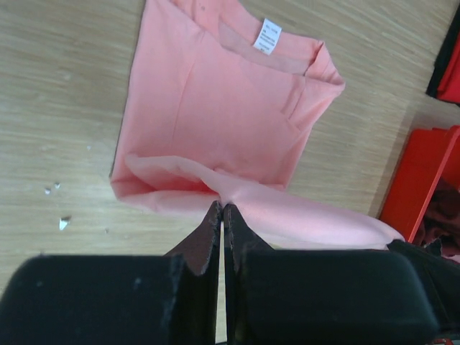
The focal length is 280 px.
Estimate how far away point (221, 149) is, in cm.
36.7
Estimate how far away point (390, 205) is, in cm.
54.1
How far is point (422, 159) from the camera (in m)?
0.492
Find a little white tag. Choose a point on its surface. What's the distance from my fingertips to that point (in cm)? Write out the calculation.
Where the fingertips would meet: pixel (224, 208), depth ≈ 14.9 cm
Little white tag: pixel (269, 36), depth ≈ 34.1 cm
Ahead = object depth - fingertip depth = 34.1 - 14.9 = 19.2 cm
Right of the fingertips ≈ 5.0 cm
Down from the fingertips ≈ -18.6 cm
Distance = √(ahead² + right² + down²) = √(19.2² + 5.0² + (-18.6)²) = 27.2 cm
